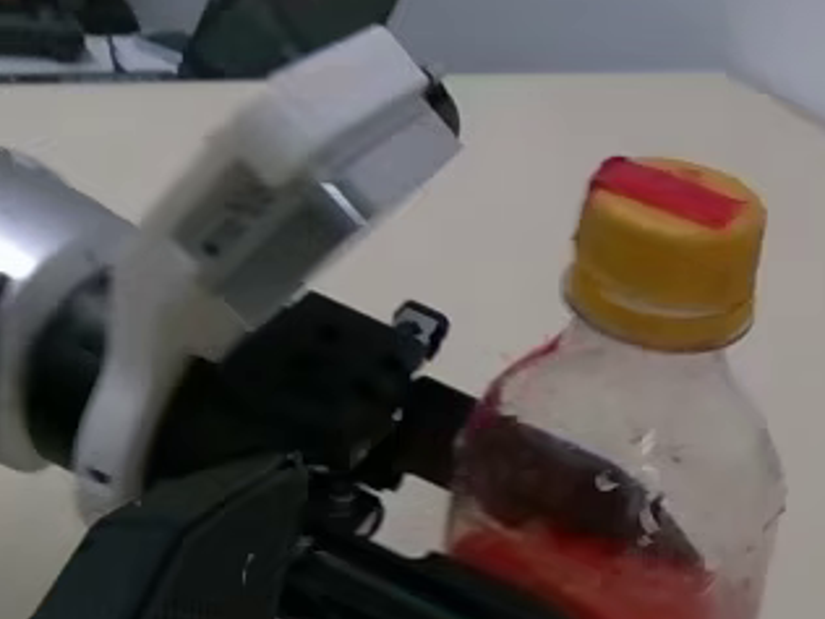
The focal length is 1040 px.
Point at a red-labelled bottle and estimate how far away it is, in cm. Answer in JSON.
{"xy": [620, 484], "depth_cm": 17.3}
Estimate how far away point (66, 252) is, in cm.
21.6
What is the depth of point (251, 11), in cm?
94.9
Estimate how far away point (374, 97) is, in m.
0.163
